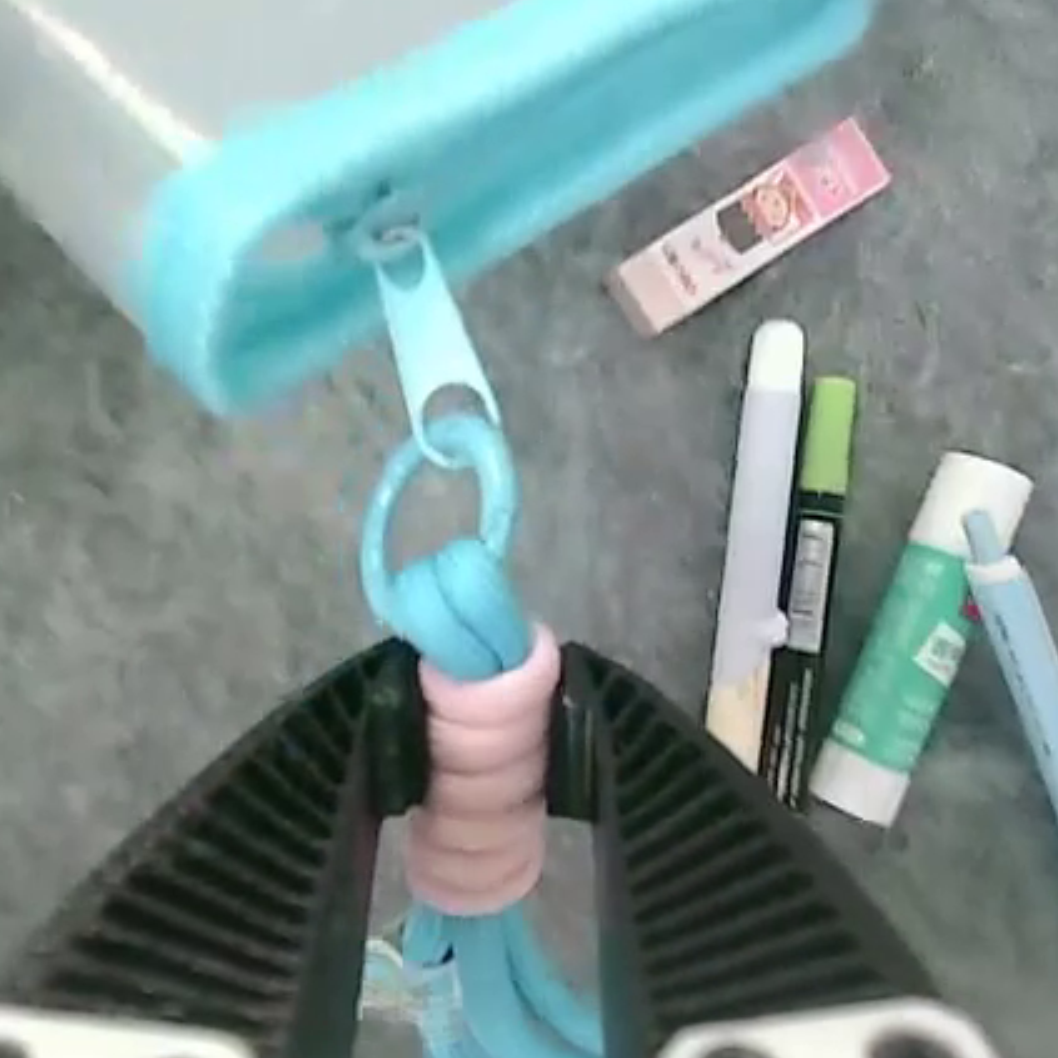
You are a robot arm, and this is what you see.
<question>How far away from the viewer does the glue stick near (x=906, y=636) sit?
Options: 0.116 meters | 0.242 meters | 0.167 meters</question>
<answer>0.242 meters</answer>
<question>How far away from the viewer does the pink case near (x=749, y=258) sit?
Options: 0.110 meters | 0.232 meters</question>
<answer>0.232 meters</answer>
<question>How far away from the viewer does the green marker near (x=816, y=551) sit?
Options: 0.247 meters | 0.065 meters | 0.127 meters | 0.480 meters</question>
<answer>0.247 meters</answer>
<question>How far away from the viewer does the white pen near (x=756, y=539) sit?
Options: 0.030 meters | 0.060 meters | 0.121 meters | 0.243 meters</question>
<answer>0.243 meters</answer>
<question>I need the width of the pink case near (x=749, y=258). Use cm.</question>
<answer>1.6 centimeters</answer>
